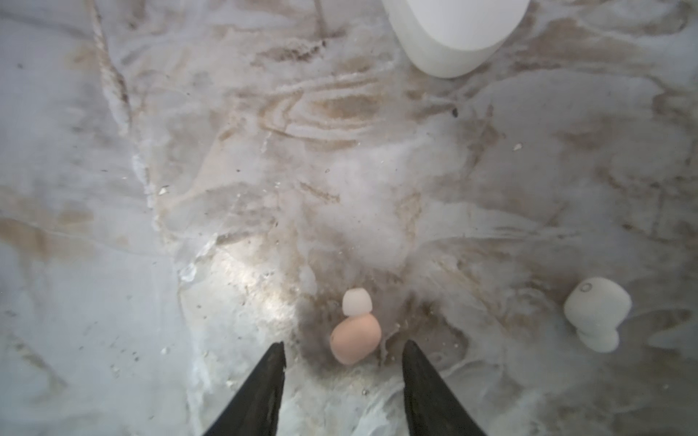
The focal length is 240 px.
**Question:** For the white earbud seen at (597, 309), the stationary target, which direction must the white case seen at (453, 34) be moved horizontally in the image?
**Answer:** right

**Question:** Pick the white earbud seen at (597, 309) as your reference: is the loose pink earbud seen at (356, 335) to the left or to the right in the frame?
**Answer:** left

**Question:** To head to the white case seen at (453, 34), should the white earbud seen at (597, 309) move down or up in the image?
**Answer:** up

